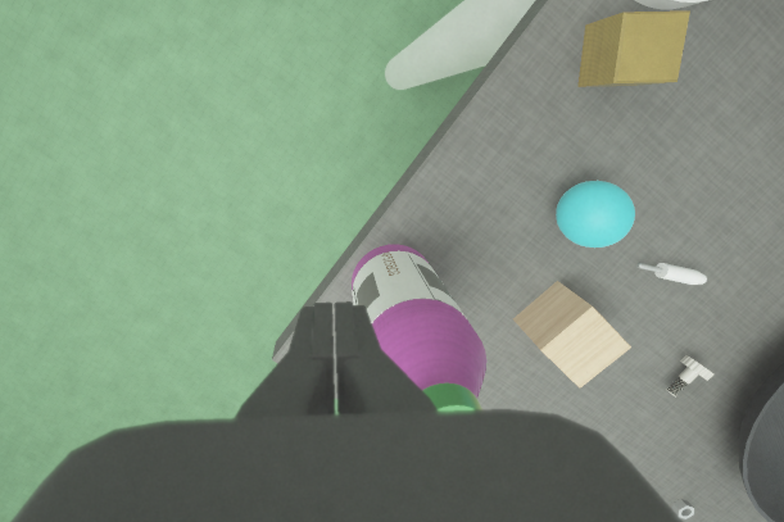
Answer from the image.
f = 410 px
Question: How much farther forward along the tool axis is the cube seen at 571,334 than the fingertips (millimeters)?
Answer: 117 mm

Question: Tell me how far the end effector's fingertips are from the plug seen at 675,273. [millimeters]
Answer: 285 mm

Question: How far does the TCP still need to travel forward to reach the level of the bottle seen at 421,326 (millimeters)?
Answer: 50 mm

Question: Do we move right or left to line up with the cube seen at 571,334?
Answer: right

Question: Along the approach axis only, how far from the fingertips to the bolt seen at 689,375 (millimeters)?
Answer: 147 mm

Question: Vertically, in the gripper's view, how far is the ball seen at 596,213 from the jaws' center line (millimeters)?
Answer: 9 mm up

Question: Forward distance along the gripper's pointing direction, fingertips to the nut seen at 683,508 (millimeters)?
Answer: 154 mm

